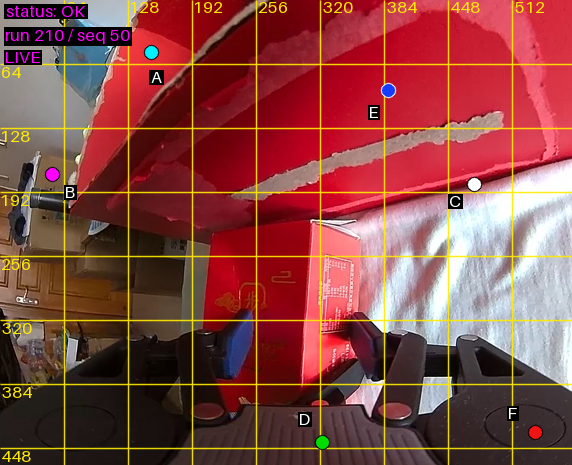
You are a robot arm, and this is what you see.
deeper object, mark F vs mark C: mark C
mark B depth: 96.3 cm
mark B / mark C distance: 129.4 cm
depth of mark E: 8.8 cm
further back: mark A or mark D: mark A
